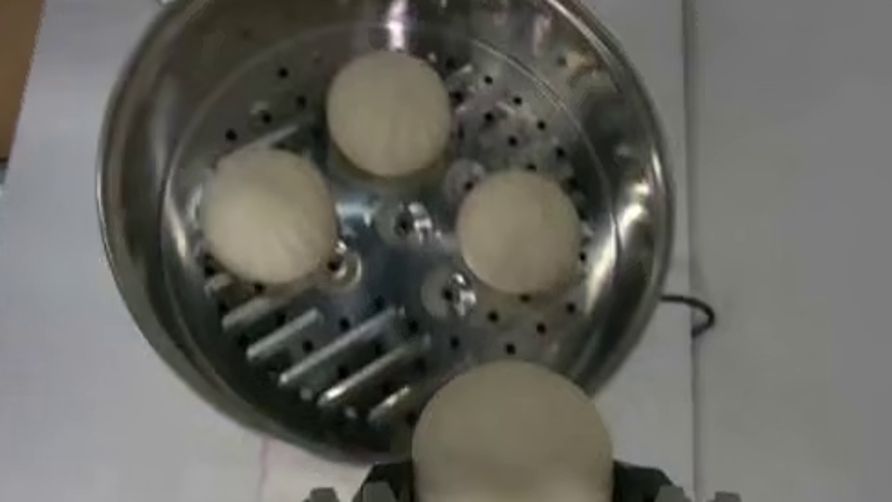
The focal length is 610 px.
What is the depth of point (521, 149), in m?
0.402
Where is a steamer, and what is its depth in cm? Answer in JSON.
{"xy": [623, 129], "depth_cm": 35.1}
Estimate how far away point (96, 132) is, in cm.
51.0
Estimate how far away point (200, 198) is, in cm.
35.5
